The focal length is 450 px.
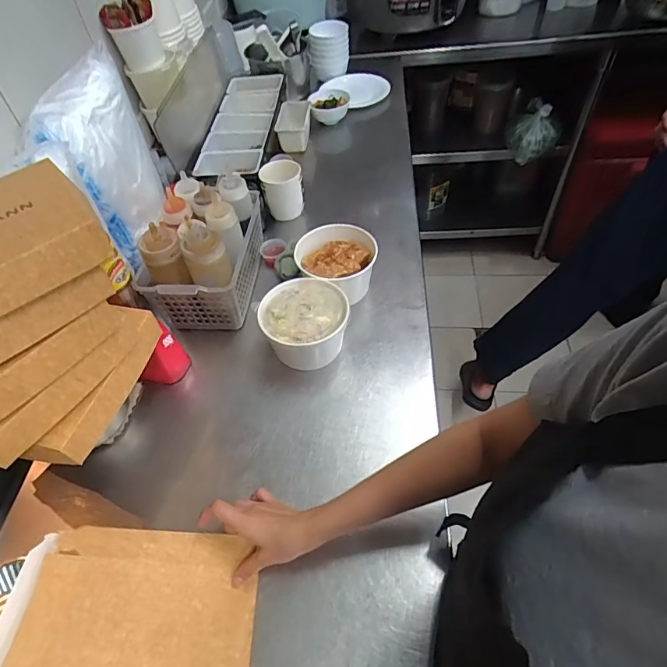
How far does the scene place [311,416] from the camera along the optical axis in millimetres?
639

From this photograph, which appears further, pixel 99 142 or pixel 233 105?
pixel 233 105

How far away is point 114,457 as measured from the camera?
2.060ft

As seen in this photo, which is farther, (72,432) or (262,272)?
(262,272)

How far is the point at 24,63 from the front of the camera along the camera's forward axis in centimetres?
75.2

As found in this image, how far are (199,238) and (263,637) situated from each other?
52.0 cm

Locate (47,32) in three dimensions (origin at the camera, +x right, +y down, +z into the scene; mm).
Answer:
(-496, -517, 778)

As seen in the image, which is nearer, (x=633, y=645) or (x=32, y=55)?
(x=633, y=645)

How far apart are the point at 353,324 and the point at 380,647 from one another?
1.490 feet

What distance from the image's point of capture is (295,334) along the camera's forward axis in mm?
641

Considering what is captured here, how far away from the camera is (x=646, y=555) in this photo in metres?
0.194

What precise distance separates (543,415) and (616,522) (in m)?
0.140

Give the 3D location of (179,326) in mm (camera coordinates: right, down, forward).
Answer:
(-268, -11, 759)

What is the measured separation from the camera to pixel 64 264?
1.355ft

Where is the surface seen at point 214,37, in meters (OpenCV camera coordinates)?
(-0.325, -0.796, 1.244)

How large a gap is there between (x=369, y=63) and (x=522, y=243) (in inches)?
40.68

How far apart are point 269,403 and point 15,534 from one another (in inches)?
15.13

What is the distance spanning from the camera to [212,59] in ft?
3.934

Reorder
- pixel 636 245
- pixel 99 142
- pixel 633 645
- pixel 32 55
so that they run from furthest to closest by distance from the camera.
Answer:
pixel 636 245 > pixel 32 55 > pixel 99 142 > pixel 633 645

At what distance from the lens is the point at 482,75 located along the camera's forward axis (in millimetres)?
1694

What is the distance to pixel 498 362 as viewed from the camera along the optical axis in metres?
1.363

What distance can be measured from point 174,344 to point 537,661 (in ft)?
1.955

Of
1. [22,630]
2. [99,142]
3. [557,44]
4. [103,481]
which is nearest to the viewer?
[22,630]
